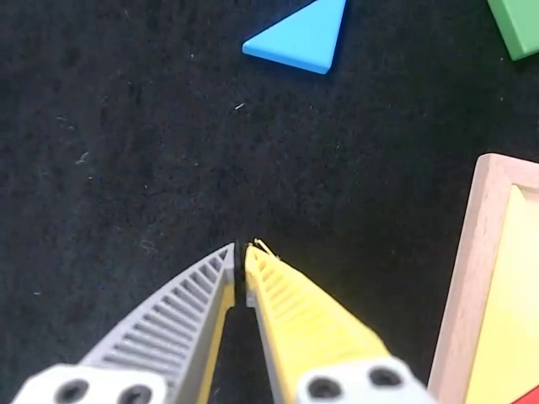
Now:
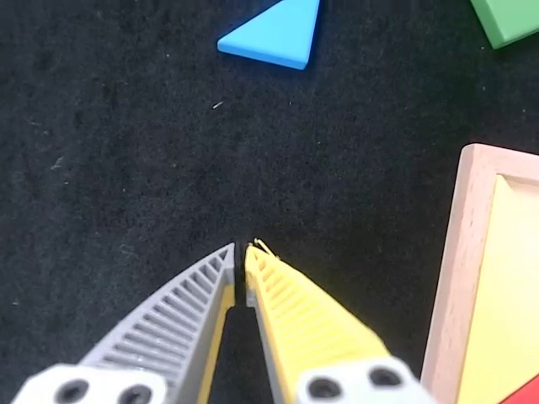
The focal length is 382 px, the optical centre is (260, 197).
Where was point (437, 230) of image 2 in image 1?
[450, 236]
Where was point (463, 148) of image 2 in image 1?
[479, 157]
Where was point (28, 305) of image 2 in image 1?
[49, 296]
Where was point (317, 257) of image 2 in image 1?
[332, 258]
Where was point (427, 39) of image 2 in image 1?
[448, 49]
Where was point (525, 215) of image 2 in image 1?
[537, 225]
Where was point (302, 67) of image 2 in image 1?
[325, 72]
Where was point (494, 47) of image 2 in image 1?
[513, 59]
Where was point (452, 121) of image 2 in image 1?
[469, 130]
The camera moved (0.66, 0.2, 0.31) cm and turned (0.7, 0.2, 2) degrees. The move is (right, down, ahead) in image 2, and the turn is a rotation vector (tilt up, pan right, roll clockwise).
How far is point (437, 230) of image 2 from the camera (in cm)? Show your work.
In image 1: (450, 236)
Lens distortion: small
Corrected for the turn = (450, 236) rotated by (-0.7, -0.2, -2) degrees = (450, 234)
Parallax in x = 450 - 437 = 13 px
Pixels from centre = 450 - 260 = 190 px
Depth = (focal length * move right - pixels from centre * move ahead) / parallax = (382 * 0.66 - 190 * 0.31) / 13 = (252.12 - 58.9) / 13 = 193.22 / 13 = 14.9 cm
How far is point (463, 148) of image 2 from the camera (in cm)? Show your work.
In image 1: (479, 157)
Lens distortion: small
Corrected for the turn = (479, 157) rotated by (-0.7, -0.2, -2) degrees = (476, 154)
Parallax in x = 476 - 463 = 13 px
Pixels from centre = 476 - 260 = 216 px
Depth = (focal length * move right - pixels from centre * move ahead) / parallax = (382 * 0.66 - 216 * 0.31) / 13 = (252.12 - 66.96) / 13 = 185.16 / 13 = 14.2 cm
